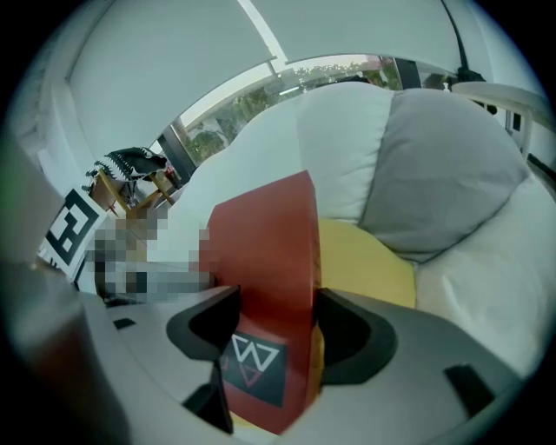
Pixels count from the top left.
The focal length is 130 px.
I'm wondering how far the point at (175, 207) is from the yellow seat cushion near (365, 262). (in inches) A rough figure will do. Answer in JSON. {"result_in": 21}
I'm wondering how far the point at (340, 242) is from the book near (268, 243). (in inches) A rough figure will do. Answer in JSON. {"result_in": 6}
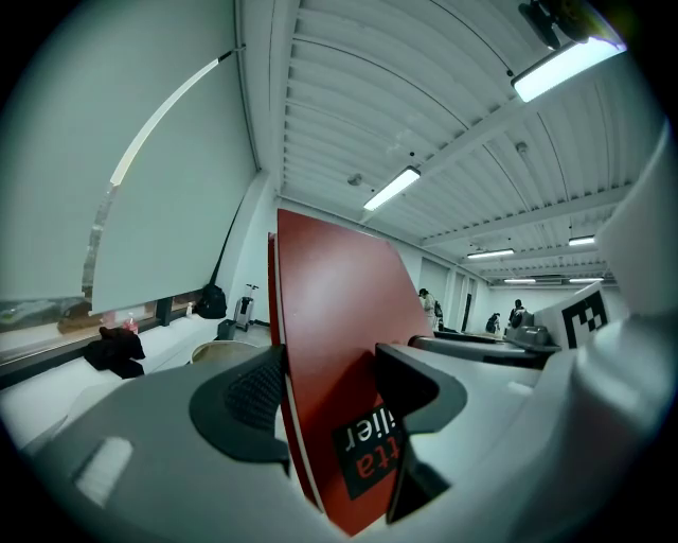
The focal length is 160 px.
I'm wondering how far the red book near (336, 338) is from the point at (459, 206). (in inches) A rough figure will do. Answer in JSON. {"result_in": 128}
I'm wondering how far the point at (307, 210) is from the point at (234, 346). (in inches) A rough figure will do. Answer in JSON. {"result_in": 115}
